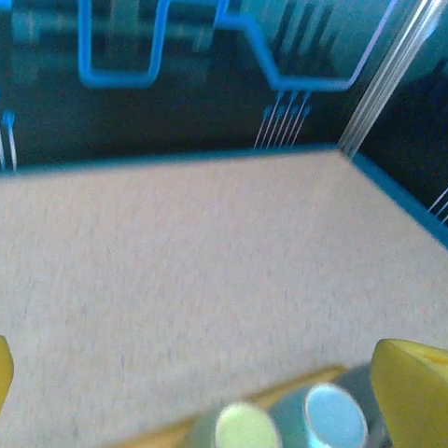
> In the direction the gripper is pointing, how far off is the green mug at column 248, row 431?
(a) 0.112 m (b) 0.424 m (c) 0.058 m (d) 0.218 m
a
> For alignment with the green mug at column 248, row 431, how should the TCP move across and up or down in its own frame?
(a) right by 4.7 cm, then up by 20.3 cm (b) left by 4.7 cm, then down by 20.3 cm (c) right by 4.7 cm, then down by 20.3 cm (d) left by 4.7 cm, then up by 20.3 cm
c
